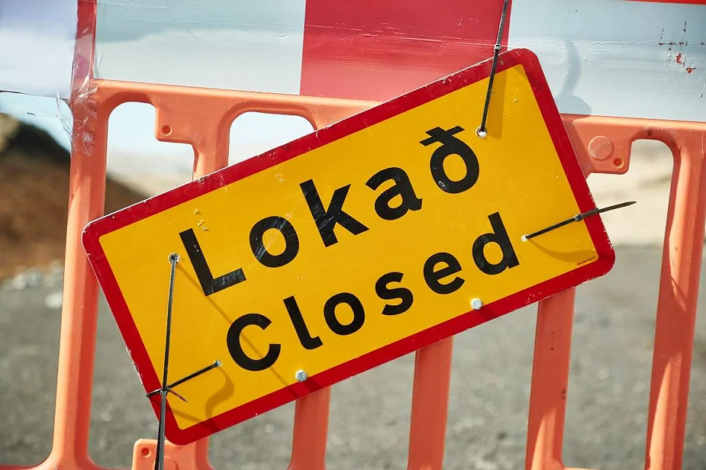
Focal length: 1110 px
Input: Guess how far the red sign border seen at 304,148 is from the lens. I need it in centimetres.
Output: It's roughly 130.3 centimetres from the lens.
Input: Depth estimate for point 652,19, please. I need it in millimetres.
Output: Looks like 1335 millimetres.
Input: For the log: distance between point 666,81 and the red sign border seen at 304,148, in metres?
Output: Best guess: 0.449 metres.
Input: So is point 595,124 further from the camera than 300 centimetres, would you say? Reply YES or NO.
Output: NO
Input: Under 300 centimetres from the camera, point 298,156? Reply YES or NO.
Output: YES
